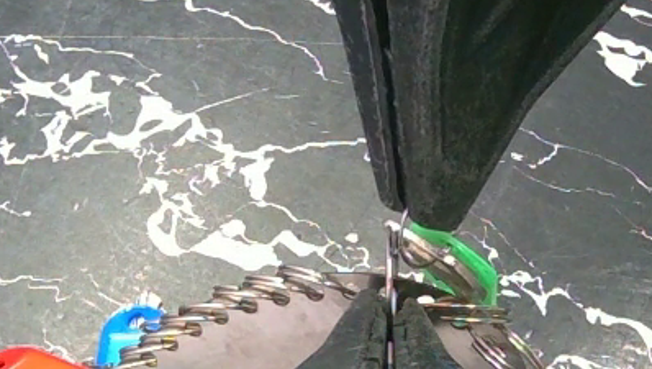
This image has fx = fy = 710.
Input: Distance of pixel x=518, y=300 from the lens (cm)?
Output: Around 24.1 centimetres
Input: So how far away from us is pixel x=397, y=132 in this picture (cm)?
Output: Around 11.8 centimetres
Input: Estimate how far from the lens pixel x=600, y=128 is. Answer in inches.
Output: Around 10.9 inches
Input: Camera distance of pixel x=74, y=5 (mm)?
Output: Around 328 millimetres
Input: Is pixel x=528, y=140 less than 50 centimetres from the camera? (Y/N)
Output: Y
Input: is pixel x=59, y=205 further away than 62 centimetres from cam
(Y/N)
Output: N
